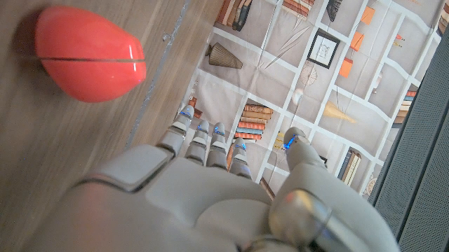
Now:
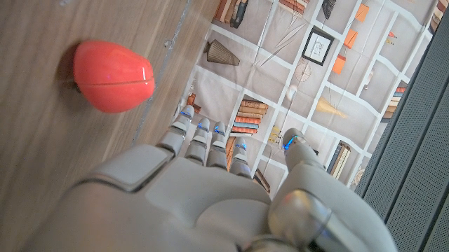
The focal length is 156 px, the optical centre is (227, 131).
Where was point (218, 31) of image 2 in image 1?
[220, 34]
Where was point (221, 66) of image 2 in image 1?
[223, 70]
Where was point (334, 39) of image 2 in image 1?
[340, 42]
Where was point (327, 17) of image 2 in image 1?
[332, 20]
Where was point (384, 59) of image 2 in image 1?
[393, 61]
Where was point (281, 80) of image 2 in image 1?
[286, 83]
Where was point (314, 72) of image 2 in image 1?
[320, 75]
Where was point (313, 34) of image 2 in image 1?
[319, 37]
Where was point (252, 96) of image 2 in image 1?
[256, 100]
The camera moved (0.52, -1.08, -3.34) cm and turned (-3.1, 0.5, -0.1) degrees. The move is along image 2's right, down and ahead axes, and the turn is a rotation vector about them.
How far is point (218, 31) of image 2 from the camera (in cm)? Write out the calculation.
Same point in image 1: (220, 34)
Lens distortion: small, but non-square pixels can throw off triangulation
Depth ≈ 56.7 cm
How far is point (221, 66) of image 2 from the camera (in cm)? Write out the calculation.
Same point in image 1: (223, 70)
Lens distortion: small, but non-square pixels can throw off triangulation
Depth ≈ 58.2 cm
